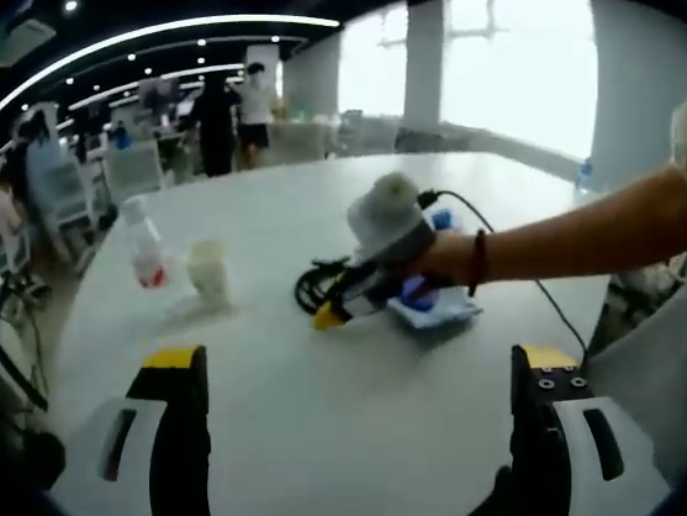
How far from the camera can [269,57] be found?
4.200 meters

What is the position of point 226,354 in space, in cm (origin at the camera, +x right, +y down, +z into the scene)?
(-14.0, 11.7, 27.5)

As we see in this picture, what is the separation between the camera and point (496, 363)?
10.14 inches

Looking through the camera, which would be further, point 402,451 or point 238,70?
point 238,70

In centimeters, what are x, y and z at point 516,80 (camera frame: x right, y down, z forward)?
(155.0, -157.0, 156.4)

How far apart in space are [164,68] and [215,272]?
667.0 centimetres

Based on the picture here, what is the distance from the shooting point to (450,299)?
1.162 ft

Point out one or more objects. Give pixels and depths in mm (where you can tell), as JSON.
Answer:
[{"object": "blue packet", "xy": [447, 309], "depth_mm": 337}, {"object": "cable", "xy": [318, 279]}, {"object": "cup", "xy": [209, 270], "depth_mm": 302}]

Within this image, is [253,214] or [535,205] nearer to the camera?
[253,214]

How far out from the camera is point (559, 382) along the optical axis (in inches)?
2.39

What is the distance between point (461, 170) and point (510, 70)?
5.472 ft

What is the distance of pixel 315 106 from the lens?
15.271ft

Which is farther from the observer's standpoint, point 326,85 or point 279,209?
point 326,85

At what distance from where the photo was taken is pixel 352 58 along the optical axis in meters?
3.388

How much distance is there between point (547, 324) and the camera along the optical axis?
11.68 inches

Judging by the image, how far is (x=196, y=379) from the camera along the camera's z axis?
8.0 centimetres

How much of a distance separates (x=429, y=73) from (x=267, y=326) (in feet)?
10.424

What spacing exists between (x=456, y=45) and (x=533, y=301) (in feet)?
9.636
